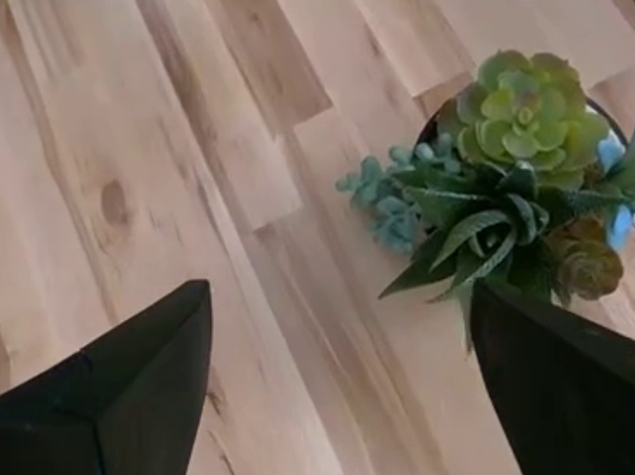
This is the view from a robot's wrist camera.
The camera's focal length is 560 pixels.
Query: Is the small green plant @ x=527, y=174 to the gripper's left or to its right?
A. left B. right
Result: B. right
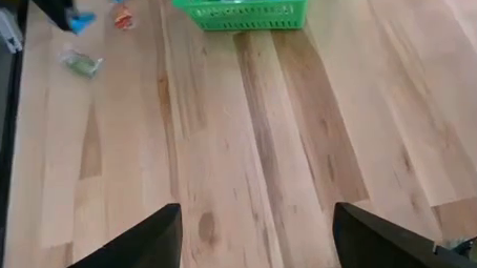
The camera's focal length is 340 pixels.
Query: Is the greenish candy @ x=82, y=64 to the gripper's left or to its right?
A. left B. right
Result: A. left
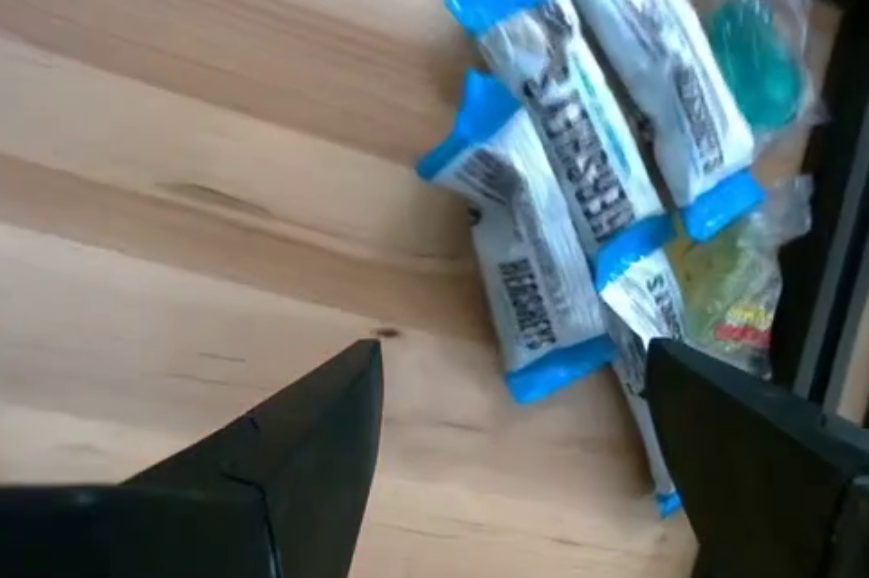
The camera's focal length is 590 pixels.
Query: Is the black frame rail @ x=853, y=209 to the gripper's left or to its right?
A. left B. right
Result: B. right
